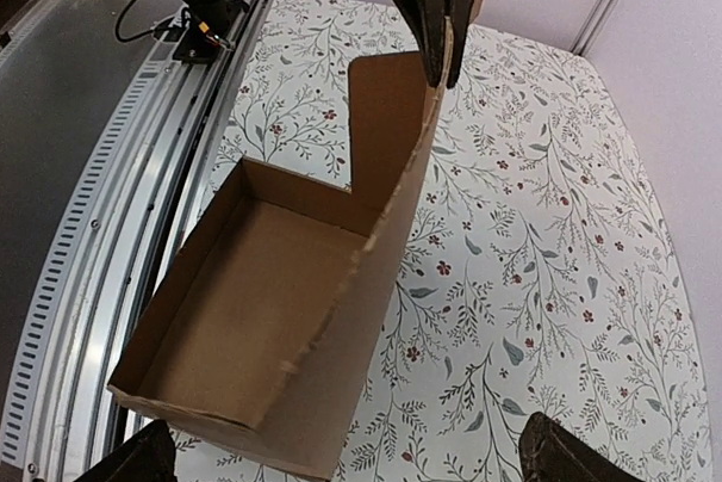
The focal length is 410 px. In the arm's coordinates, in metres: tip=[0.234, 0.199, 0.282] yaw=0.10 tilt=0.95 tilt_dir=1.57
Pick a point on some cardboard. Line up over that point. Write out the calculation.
Cardboard: at (249, 351)
Going straight down, the gripper lands at: (306, 445)
Offset right in the image ≈ -0.053 m
Offset up in the image ≈ 0.085 m
Image right, in the arm's axes = (cos(yaw), sin(yaw)) = (cos(0.10), sin(0.10)) = (0.995, 0.100)
Image up, in the arm's axes = (-sin(yaw), cos(yaw)) = (-0.100, 0.995)
Move = offset right · image right + offset up · image up = -0.053 · (0.995, 0.100) + 0.085 · (-0.100, 0.995) = (-0.061, 0.079) m
New position = tip + move = (0.234, 0.199) + (-0.061, 0.079) = (0.173, 0.278) m
Length of the move = √((-0.061)² + 0.079²) = 0.100 m
Lined up before the move (within 0.02 m)? 0.100 ≥ 0.02, so no
